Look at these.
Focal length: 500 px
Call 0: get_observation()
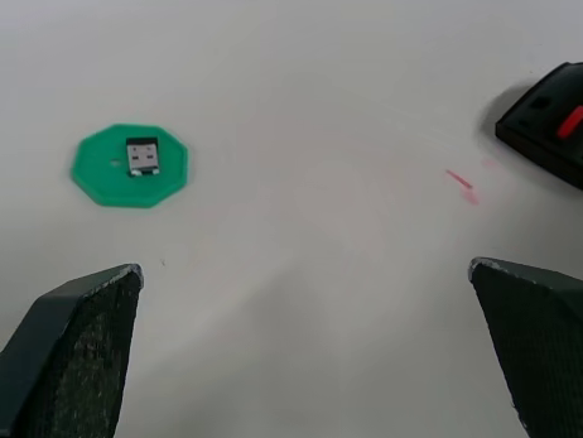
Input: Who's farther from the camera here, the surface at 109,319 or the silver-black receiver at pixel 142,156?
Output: The silver-black receiver at pixel 142,156
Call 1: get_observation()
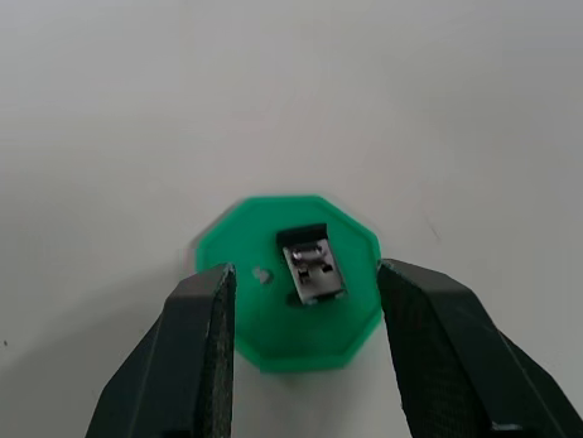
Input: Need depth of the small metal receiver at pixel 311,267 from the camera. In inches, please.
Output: 4.7 inches
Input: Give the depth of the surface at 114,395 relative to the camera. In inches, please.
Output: 2.4 inches
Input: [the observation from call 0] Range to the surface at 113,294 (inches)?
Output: 3.3 inches
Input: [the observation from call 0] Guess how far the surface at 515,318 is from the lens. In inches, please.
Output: 3.5 inches
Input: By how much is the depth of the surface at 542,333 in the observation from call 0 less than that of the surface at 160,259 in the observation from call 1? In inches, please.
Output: 1.8 inches
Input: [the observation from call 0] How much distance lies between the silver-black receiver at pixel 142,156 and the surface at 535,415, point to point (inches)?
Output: 6.7 inches
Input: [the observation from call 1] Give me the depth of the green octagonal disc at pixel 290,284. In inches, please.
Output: 4.7 inches
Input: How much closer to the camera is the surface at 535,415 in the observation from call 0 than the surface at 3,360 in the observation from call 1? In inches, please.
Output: 1.0 inches
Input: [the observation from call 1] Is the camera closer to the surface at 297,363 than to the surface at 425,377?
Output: No
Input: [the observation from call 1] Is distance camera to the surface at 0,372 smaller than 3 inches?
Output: No
